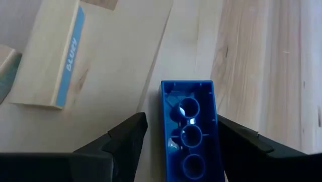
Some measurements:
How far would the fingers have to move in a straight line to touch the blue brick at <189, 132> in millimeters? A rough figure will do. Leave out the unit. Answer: 16
